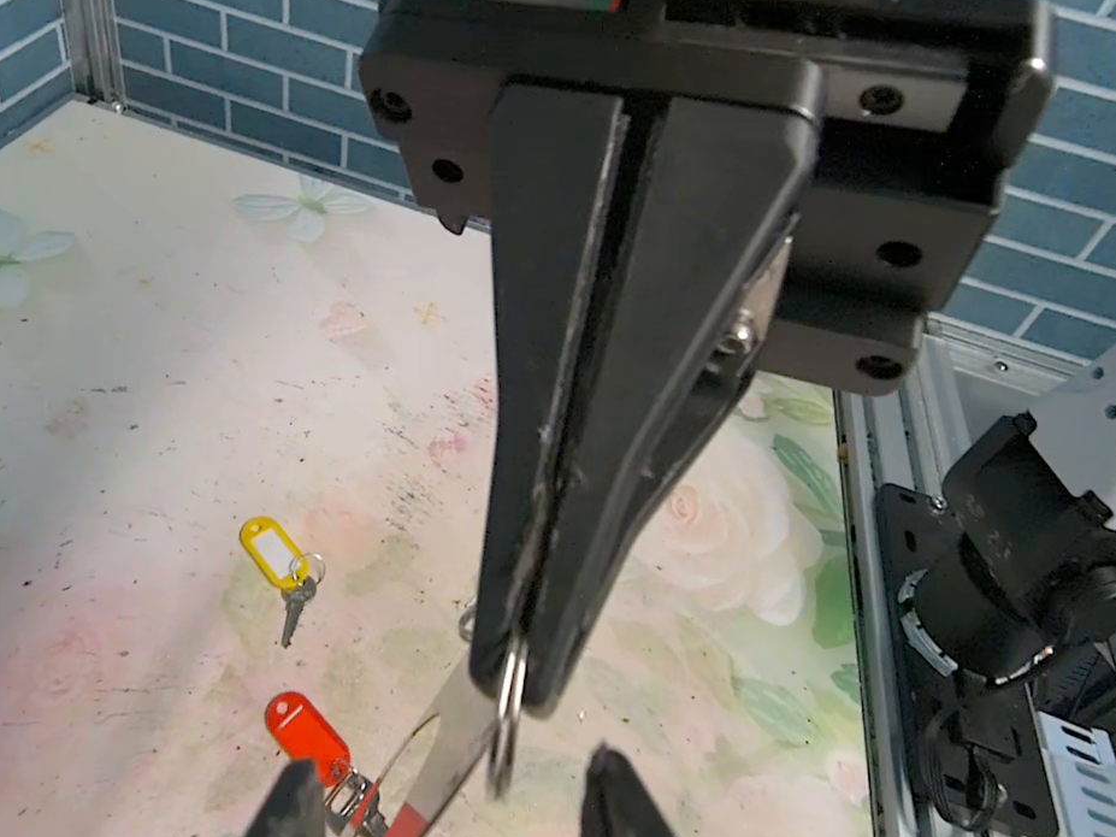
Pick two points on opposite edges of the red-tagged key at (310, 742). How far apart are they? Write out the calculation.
Physical size ≈ 4.9 cm
Opposite edges: (272, 698), (342, 779)
Size in pixels = √((342 − 272)² + (779 − 698)²) = 107 px
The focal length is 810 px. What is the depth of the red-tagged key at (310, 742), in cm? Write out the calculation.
Depth = focal length × physical size / size in pixels = 810 × 4.9 / 107 = 37.1 cm
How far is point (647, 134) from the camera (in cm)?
11.3
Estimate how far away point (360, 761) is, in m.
0.39
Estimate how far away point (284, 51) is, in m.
0.75
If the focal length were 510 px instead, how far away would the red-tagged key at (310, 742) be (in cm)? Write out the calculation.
Depth = focal length × physical size / size in pixels = 510 × 4.9 / 107 = 23.4 cm
